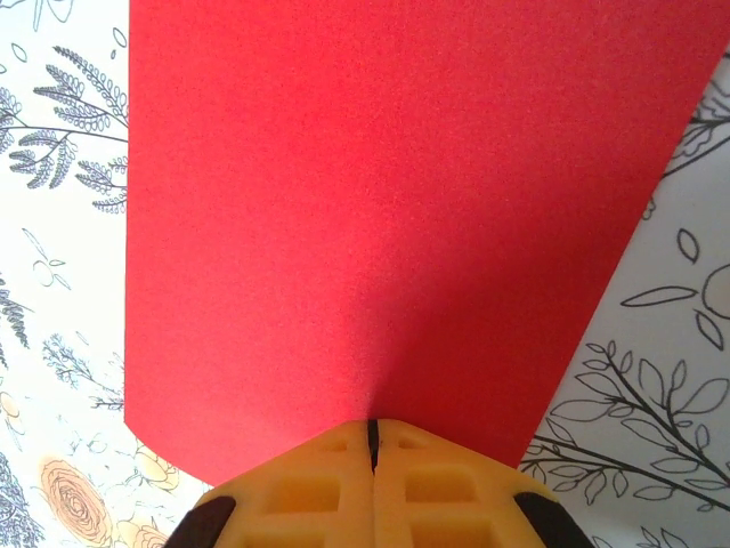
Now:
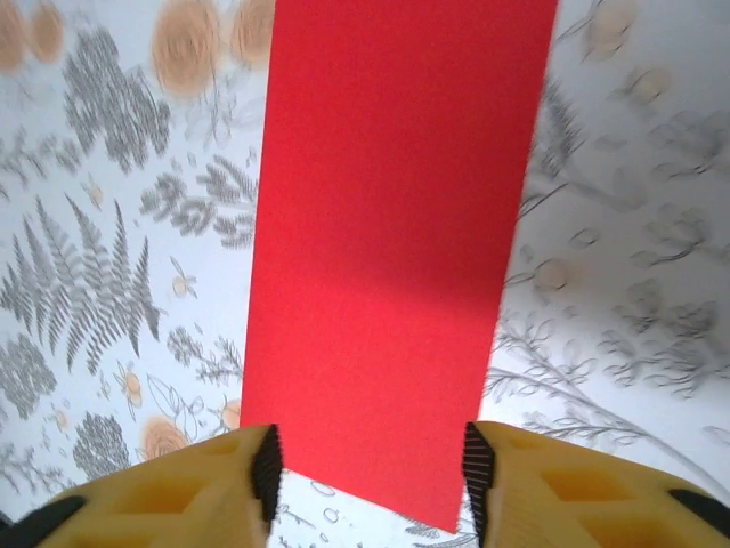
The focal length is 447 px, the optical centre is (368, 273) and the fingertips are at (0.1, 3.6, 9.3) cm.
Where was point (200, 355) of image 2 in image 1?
[91, 377]
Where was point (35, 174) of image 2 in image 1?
out of view
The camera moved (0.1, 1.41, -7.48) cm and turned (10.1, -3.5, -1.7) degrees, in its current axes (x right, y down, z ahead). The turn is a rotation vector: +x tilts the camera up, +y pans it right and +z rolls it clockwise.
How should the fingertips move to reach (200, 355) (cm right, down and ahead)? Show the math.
In image 1: (91, 377)
Lens distortion: small
Corrected for the turn = (91, 377) rotated by (-10.1, 3.5, 1.7) degrees = (109, 451)
Shift in y = 451 − 355 = 96 px
Pixels from centre = 451 − 273 = 178 px
Depth = (focal length × move down − pixels from centre × move ahead) ÷ shift = (447 × 1.41 − 178 × (-7.48)) ÷ 96 = (630.27 − (-1331.44)) ÷ 96 = 1961.71 ÷ 96 = 20.4 cm
Right of the camera = (x − centre x) × depth ÷ focal length = (200 − 368) × 20.4 ÷ 447 = -7.7 cm
Down from the camera = (y − centre y) × depth ÷ focal length = (355 − 273) × 20.4 ÷ 447 = 3.7 cm
Offset = (right, down, depth) − fingertips = (-7.7, 3.7, 20.4) − (0.1, 3.6, 9.3) = (-7.8, 0.1, 11.1) cm
If I closed now, would that point be between the fingertips? no
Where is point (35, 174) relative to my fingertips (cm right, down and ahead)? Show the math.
In image 1: out of view, so can't triangulate
Estimated depth ≈ 25.1 cm
Right of the camera ≈ -19.0 cm
Down from the camera ≈ -5.7 cm
Offset = (right, down, depth) − fingertips = (-19.0, -5.7, 25.1) − (0.1, 3.6, 9.3) = (-19.1, -9.3, 15.8) cm
If I closed now, would that point be between the fingertips? no
